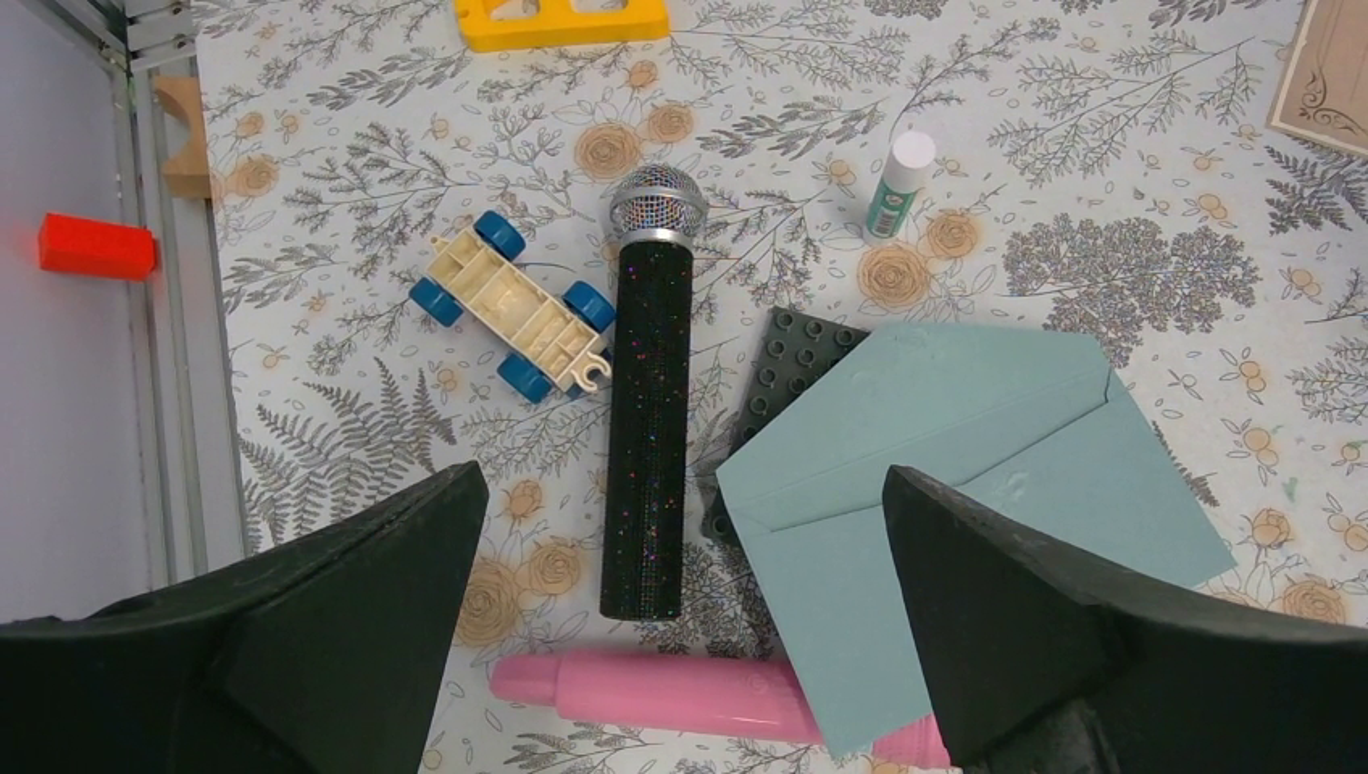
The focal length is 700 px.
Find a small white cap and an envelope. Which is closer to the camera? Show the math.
Small white cap: pixel (913, 145), depth: about 31.0 cm
Envelope: pixel (994, 407), depth: about 34.2 cm
Compare the depths: 31.0 < 34.2
Answer: small white cap
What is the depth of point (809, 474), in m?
0.321
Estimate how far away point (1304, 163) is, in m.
0.380
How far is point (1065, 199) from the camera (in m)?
0.385
